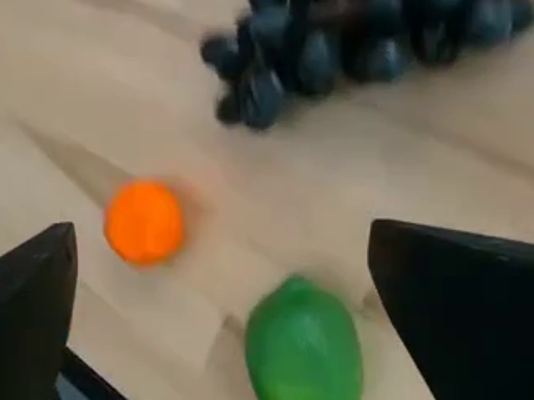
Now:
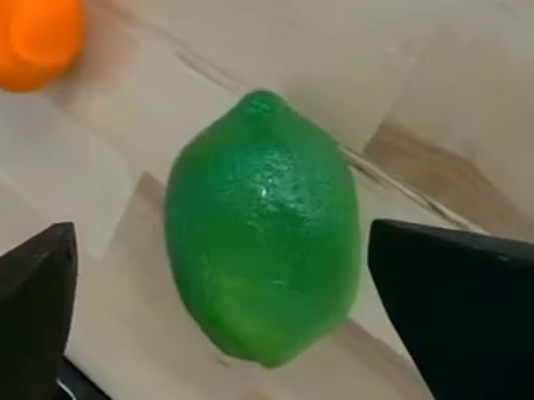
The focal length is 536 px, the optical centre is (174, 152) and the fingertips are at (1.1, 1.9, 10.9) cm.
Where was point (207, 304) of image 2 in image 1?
out of view
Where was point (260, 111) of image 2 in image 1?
[298, 289]
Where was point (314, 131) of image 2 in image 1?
[331, 300]
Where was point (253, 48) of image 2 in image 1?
[291, 242]
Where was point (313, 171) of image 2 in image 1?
[331, 324]
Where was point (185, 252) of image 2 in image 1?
[260, 371]
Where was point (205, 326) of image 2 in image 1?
out of view
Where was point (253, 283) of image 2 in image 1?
[299, 392]
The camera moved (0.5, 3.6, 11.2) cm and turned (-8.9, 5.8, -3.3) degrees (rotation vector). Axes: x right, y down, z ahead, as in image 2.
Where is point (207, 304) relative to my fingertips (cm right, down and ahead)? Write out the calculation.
Same point in image 1: out of view, so can't triangulate
Depth ≈ 12.4 cm
Right of the camera = (x − centre x) × depth ÷ focal length = (207 − 174) × 12.4 ÷ 536 = 0.8 cm
Down from the camera = (y − centre y) × depth ÷ focal length = (304 − 152) × 12.4 ÷ 536 = 3.5 cm
Offset = (right, down, depth) − fingertips = (0.8, 3.5, 12.4) − (1.1, 1.9, 10.9) = (-0.3, 1.6, 1.5) cm
If I closed now, would that point be between the fingertips? no
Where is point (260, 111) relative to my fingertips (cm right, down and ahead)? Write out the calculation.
Same point in image 1: (298, 289)
Lens distortion: small
Corrected for the turn = (298, 289) rotated by (8.9, -5.8, 3.3) degrees = (234, 206)
Parallax in y = 206 − 111 = 95 px
Pixels from centre = 206 − 152 = 54 px
Depth = (focal length × move down − pixels from centre × move ahead) ÷ parallax = (536 × 3.6 − 54 × 11.2) ÷ 95 = (1929.6 − 604.8) ÷ 95 = 1324.8 ÷ 95 = 13.9 cm
Right of the camera = (x − centre x) × depth ÷ focal length = (260 − 174) × 13.9 ÷ 536 = 2.2 cm
Down from the camera = (y − centre y) × depth ÷ focal length = (111 − 152) × 13.9 ÷ 536 = -1.1 cm
Offset = (right, down, depth) − fingertips = (2.2, -1.1, 13.9) − (1.1, 1.9, 10.9) = (1.1, -3.0, 3.0) cm
If I closed now, would that point be between the fingertips? no
